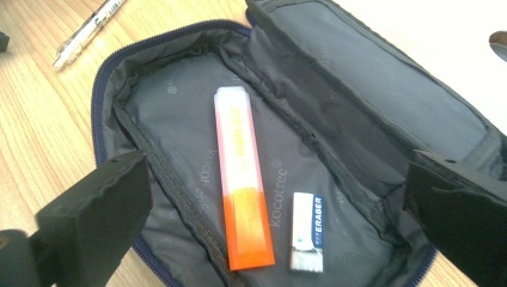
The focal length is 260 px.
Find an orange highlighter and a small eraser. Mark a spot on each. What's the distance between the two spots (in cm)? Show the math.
Orange highlighter: at (242, 184), depth: about 15.3 cm
Small eraser: at (307, 230), depth: about 14.8 cm
Difference across the image: about 4.5 cm
Depth difference = 15.3 - 14.8 = 0.5 cm
Total distance = sqrt(difference across the image^2 + depth difference^2) = sqrt(4.5^2 + 0.5^2) = 4.5 cm
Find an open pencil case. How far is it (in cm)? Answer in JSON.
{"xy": [382, 108], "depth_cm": 16.0}
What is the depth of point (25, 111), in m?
0.194
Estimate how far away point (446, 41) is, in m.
0.248
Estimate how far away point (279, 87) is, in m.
0.199
